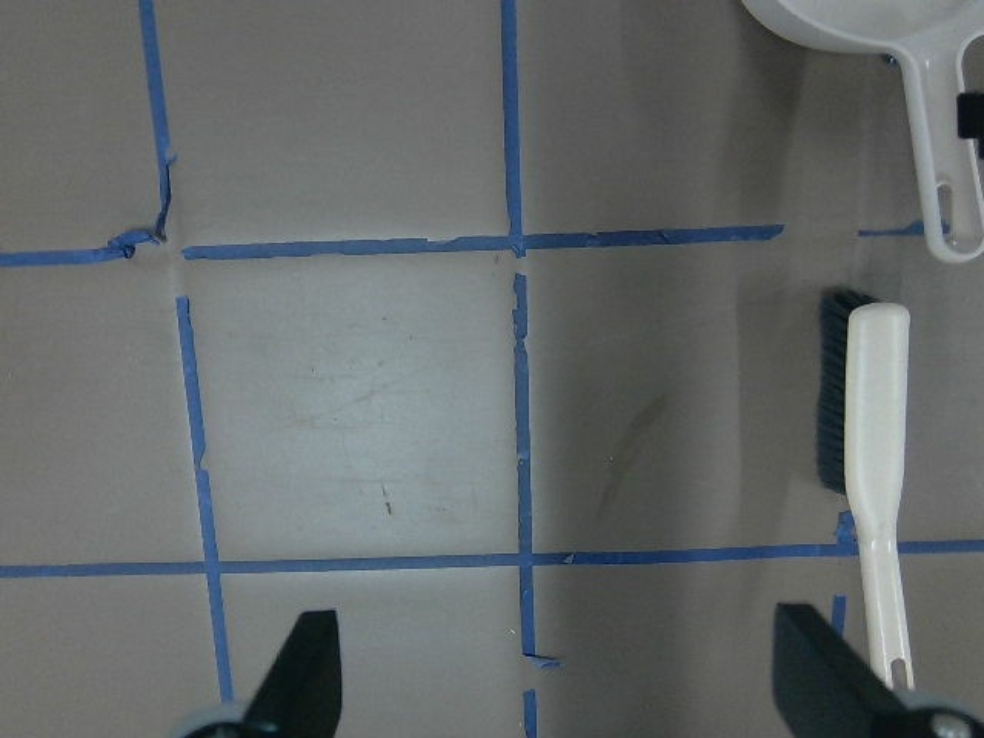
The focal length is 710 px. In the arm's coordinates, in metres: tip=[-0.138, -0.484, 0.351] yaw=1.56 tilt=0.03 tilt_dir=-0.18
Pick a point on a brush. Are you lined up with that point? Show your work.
Brush: pixel (863, 329)
Spot straight below the gripper: (519, 378)
Error right in the picture ≈ 0.217 m
Error up in the picture ≈ 0.037 m
Picture right, in the arm's axes = (cos(yaw), sin(yaw)) = (cos(1.56), sin(1.56)) = (0.011, 1.000)
Picture up, in the arm's axes = (-sin(yaw), cos(yaw)) = (-1.000, 0.011)
Move = error right × picture right + error up × picture up = 0.217 × (0.011, 1.000) + 0.037 × (-1.000, 0.011) = (-0.035, 0.217) m
Goal = tip + move = (-0.138, -0.484) + (-0.035, 0.217) = (-0.173, -0.267) m
Length of the move = √((-0.035)² + 0.217²) = 0.220 m
Lined up (within 0.02 m)? 0.220 ≥ 0.02, so no
